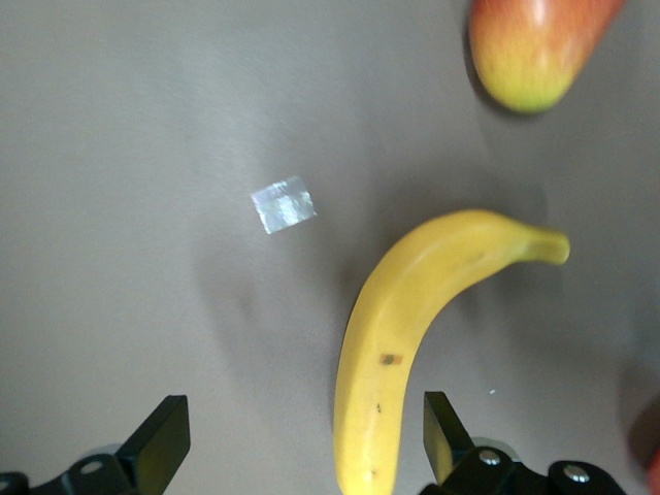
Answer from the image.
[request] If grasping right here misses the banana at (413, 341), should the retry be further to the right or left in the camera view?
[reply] right
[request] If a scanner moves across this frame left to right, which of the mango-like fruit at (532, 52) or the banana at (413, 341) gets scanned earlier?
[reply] the banana
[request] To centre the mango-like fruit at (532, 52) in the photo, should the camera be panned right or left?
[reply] right
